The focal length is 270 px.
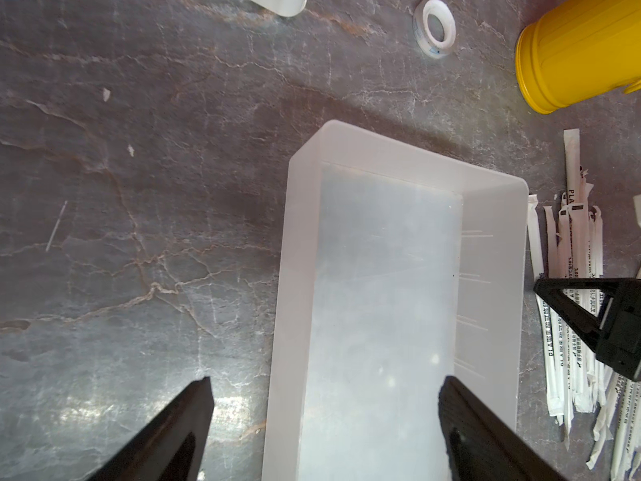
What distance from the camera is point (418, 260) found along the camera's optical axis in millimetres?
228

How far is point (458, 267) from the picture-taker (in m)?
0.246

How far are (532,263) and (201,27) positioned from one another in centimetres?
36.9

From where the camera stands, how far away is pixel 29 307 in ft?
0.444

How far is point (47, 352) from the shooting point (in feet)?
0.453

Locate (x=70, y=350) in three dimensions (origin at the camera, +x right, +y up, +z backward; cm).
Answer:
(-13.0, -5.4, -14.2)

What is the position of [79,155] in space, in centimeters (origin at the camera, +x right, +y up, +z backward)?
(-12.7, 4.2, -14.3)

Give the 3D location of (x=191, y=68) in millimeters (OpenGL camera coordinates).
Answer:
(-78, 98, -164)

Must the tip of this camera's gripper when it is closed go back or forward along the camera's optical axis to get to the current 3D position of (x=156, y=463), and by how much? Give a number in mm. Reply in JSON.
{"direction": "back", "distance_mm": 29}

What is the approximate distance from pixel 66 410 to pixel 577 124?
0.547 meters

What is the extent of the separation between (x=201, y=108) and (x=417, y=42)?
0.629 ft

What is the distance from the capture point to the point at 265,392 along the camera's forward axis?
0.592 feet

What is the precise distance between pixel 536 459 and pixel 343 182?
0.169 metres

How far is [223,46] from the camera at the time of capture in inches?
6.74

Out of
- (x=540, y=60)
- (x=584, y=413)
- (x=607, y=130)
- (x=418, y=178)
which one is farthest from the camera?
(x=607, y=130)

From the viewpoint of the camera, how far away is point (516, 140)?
28.8 cm

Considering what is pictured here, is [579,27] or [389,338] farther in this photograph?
[579,27]

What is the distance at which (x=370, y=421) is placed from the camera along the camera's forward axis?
8.15 inches

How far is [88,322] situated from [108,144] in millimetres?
90

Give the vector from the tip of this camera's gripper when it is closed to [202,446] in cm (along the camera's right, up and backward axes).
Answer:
(-4.0, -1.3, 0.6)

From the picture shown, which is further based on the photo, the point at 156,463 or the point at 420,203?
the point at 420,203

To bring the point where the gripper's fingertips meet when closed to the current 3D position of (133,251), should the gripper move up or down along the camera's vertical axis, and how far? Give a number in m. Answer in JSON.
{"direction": "up", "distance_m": 0.044}

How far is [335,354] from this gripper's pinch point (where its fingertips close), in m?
0.105

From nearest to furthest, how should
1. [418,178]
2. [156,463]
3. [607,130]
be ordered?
[156,463] < [418,178] < [607,130]

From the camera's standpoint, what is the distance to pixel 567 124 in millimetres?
329

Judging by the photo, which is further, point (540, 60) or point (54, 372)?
point (540, 60)

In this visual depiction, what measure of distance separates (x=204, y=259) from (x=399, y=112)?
0.186m
